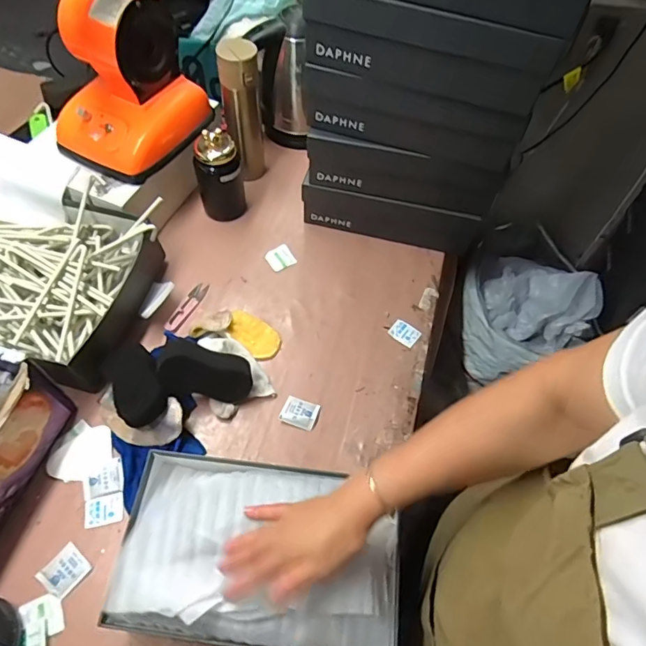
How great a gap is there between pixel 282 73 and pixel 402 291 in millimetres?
466

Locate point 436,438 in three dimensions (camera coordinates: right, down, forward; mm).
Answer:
(101, 103, 419)

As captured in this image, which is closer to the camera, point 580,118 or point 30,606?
point 30,606

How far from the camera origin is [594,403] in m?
0.35

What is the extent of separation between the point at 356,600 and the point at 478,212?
56.5 centimetres

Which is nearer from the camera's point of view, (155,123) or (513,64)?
(513,64)

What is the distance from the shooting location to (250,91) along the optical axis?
0.77m

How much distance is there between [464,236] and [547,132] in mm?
226

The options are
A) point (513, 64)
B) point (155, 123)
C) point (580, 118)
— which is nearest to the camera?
point (513, 64)

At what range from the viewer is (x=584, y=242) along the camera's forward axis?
107.6cm

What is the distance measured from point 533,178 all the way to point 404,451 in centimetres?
71.5

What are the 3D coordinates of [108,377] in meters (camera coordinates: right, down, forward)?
(-0.288, 0.073, 0.629)

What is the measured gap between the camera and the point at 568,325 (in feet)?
2.66

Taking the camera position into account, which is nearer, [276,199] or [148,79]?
[148,79]

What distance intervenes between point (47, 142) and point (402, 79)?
56.1 cm

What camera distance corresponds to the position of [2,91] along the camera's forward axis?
99.0 centimetres

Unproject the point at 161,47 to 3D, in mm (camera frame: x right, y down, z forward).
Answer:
(-240, -410, 696)

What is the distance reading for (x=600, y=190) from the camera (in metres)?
0.96

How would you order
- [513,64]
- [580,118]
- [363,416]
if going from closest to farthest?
[513,64] → [363,416] → [580,118]

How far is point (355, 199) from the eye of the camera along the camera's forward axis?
77.4 centimetres

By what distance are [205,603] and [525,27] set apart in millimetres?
666

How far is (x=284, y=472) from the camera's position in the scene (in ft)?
1.82

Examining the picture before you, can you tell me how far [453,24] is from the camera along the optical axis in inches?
20.38
